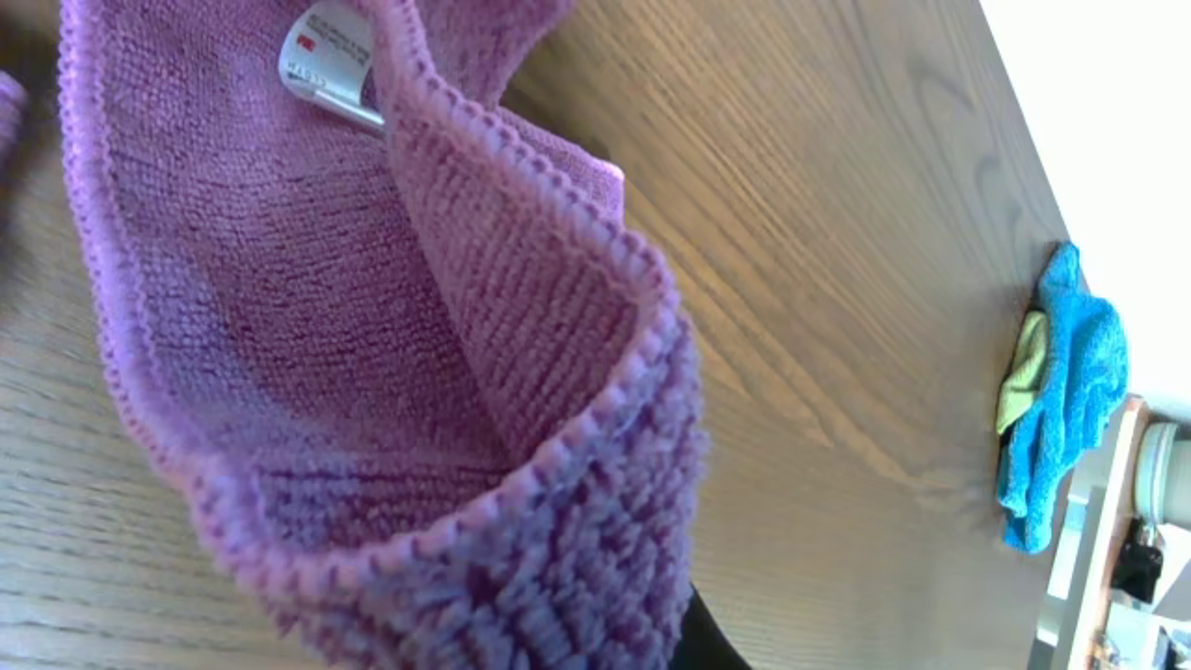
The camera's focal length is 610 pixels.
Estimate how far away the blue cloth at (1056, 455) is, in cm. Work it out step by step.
Actual size ≈ 25.0 cm
Edge pixels: (1036, 552), (1090, 297)
Size in pixels = √((1090 - 1036)² + (552 - 297)²) = 261 px
Depth = focal length × actual size / size in pixels = 610 × 25.0 / 261 = 58.4 cm
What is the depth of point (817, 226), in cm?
33.0
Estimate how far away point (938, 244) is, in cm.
43.4
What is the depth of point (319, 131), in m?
0.160
